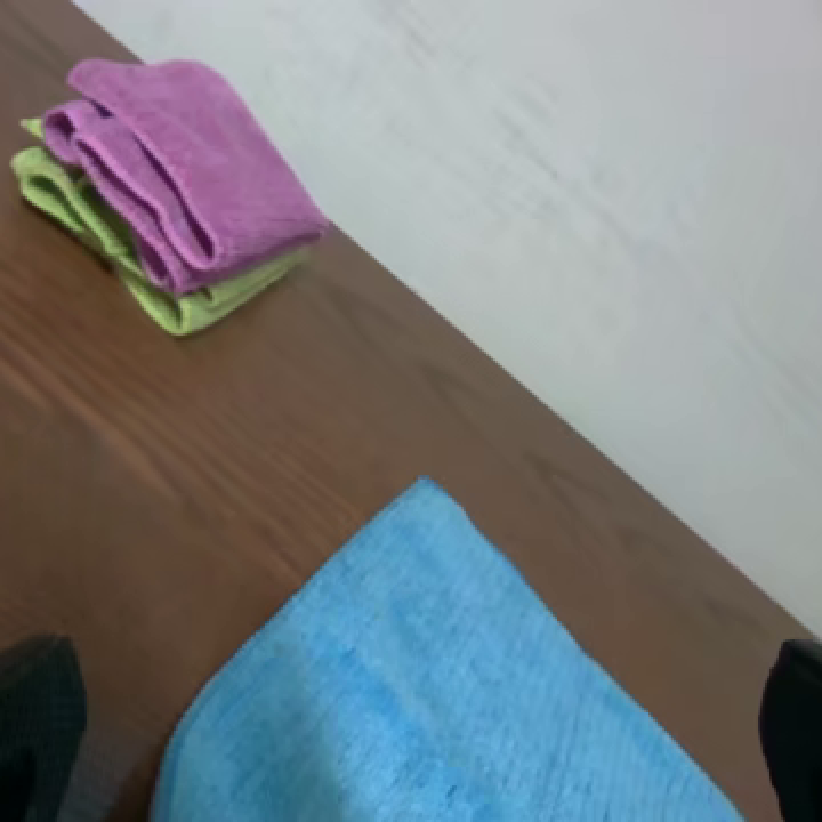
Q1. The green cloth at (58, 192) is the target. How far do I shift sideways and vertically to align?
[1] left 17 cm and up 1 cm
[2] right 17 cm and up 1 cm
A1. [1]

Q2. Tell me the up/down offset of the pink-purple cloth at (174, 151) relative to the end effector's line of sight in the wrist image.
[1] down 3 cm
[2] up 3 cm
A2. [2]

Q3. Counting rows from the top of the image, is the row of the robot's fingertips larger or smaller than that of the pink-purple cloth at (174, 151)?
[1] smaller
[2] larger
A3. [2]

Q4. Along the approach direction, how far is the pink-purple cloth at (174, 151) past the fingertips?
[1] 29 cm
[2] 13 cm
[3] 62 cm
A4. [1]

